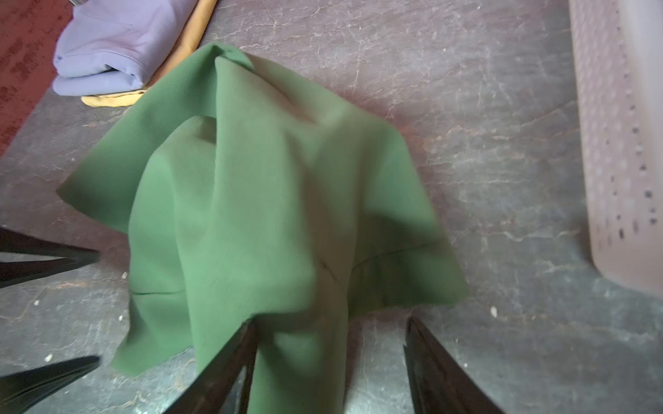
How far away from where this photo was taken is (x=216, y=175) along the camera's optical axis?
111 mm

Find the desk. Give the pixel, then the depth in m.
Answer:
(466, 143), 0.211 m

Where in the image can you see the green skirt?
[258,200]

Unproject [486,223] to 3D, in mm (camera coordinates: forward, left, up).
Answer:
(186, -126, -17)

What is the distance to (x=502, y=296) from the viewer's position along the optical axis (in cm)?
16.7

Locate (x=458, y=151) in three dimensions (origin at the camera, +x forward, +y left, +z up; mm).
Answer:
(211, -118, 42)

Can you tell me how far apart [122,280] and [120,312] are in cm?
3.4

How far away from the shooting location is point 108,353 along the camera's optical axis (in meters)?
0.244

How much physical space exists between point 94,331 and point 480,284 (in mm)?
388

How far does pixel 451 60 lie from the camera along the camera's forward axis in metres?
0.244

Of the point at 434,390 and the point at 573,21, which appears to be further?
the point at 573,21

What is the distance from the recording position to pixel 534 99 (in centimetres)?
20.6

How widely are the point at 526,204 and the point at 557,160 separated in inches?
1.69

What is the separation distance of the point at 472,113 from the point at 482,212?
9.1 centimetres

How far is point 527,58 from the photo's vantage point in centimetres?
22.1

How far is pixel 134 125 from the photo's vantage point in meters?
0.155

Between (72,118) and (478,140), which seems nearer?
(478,140)

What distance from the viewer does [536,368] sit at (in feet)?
0.493

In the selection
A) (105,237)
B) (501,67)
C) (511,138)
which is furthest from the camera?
(105,237)
